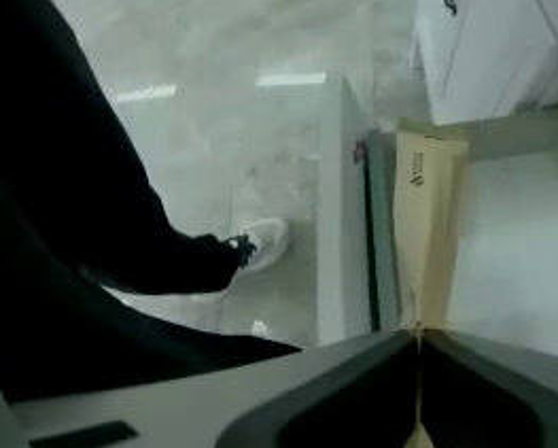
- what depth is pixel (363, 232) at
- 9.3 in
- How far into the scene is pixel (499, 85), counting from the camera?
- 11.2 in
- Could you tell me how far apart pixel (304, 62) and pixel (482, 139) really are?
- 38.4 in
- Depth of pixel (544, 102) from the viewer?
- 8.2 in
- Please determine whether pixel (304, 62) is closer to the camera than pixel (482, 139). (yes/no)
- no
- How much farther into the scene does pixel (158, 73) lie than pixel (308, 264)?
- 17.9 in
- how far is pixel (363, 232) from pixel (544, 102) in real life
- 8.2 in
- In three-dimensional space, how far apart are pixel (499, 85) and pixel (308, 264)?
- 26.9 in
